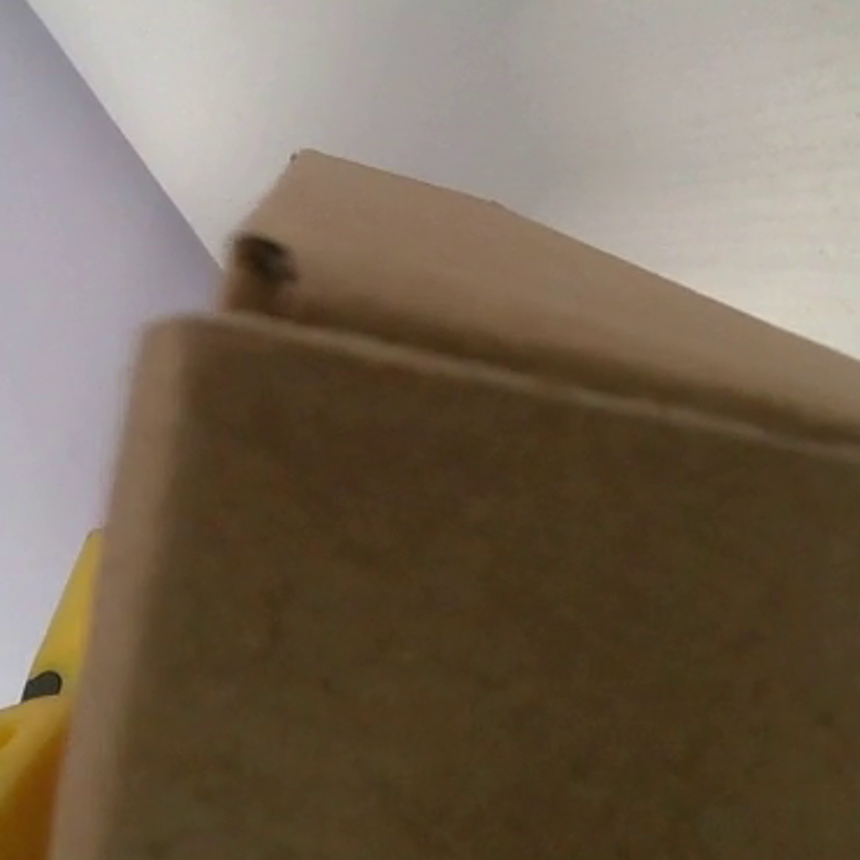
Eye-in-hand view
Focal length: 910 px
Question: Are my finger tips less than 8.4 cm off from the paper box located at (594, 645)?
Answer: Yes.

